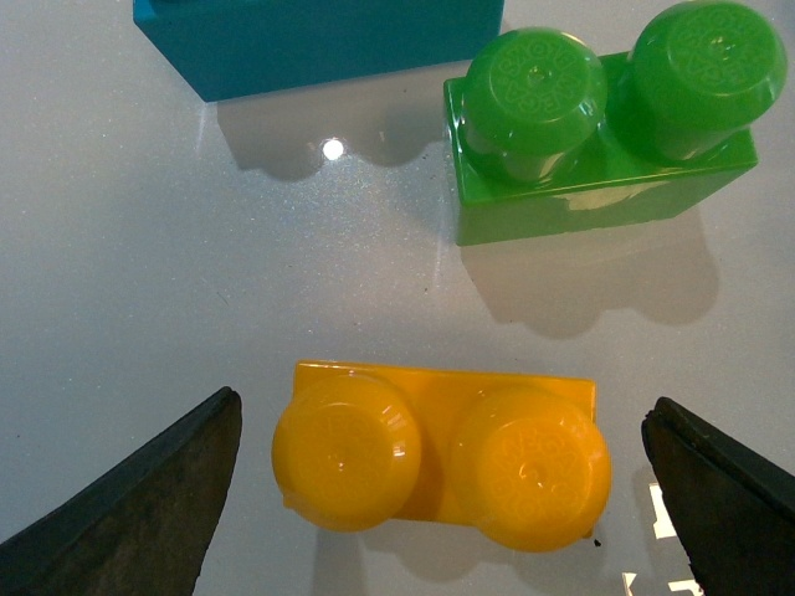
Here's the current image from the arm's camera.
the yellow block measured width: 2.9 centimetres
the yellow block estimated length: 5.5 centimetres
